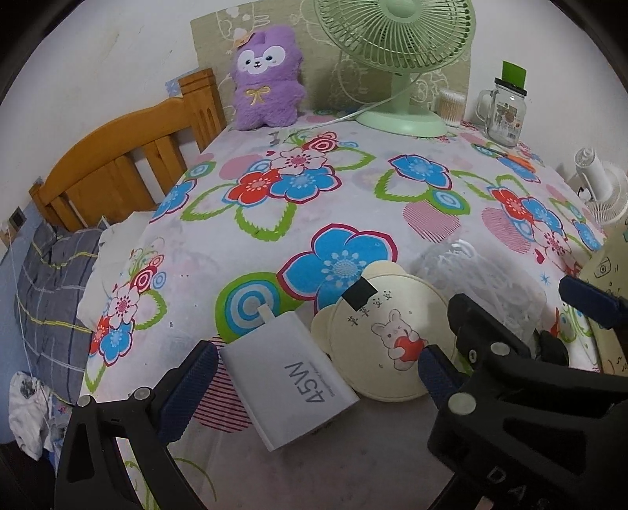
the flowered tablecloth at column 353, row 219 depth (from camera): 19.8 centimeters
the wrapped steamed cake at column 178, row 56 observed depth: no wrapped steamed cake in this image
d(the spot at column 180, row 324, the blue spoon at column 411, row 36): not in frame
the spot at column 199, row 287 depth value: 16.6 centimeters
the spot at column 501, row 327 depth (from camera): 6.6 centimeters
